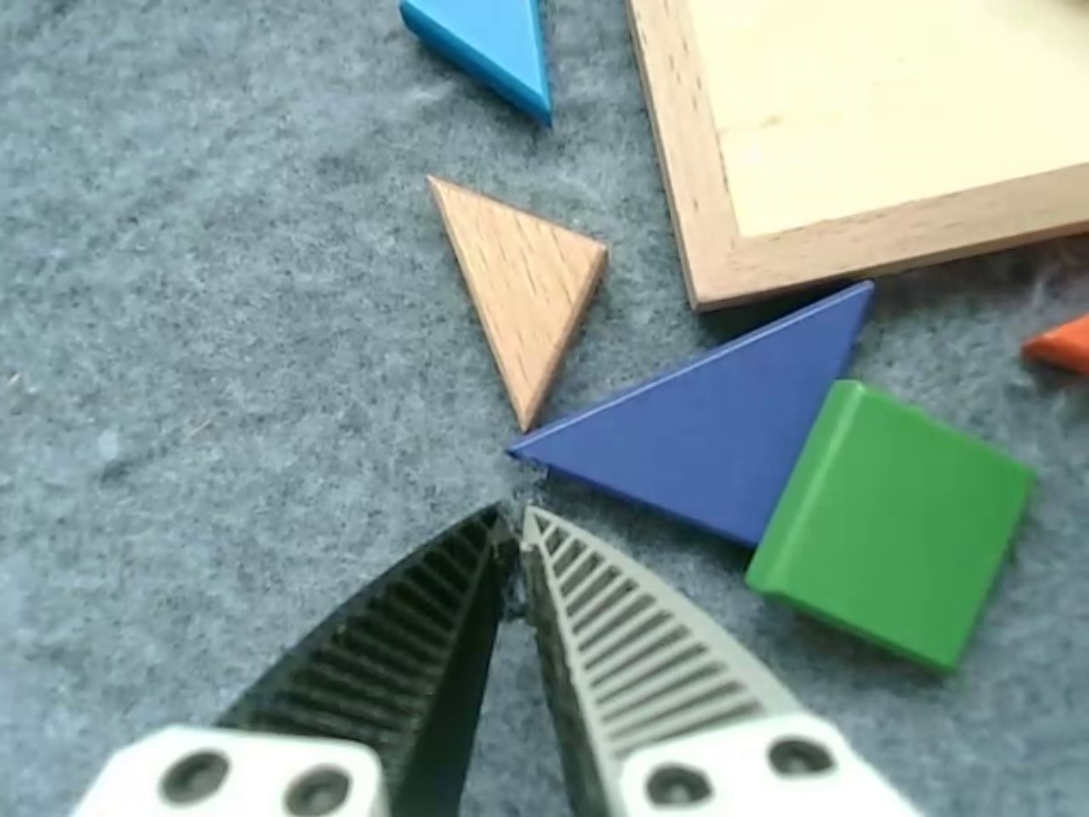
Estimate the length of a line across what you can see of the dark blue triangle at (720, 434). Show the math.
True size ≈ 2.9 cm
Edge pixels: (689, 366), (764, 530)
Apparent size = √((764 − 689)² + (530 − 366)²) = 180 px
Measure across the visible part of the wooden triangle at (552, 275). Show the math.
True size ≈ 2.4 cm
Edge pixels: (474, 305), (606, 255)
Apparent size = √((606 − 474)² + (305 − 255)²) = 141 px
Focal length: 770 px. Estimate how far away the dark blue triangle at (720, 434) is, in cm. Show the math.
Depth = focal length × true size ÷ apparent size = 770 × 2.9 ÷ 180 = 12.4 cm
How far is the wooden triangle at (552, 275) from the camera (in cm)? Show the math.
Depth = focal length × true size ÷ apparent size = 770 × 2.4 ÷ 141 = 13.1 cm
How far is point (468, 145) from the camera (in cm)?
14.3
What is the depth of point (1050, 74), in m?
0.132
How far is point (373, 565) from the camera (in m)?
0.139
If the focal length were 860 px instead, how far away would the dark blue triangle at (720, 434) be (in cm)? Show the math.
Depth = focal length × true size ÷ apparent size = 860 × 2.9 ÷ 180 = 13.9 cm
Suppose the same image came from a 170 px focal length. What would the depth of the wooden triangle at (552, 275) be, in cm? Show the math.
Depth = focal length × true size ÷ apparent size = 170 × 2.4 ÷ 141 = 2.9 cm
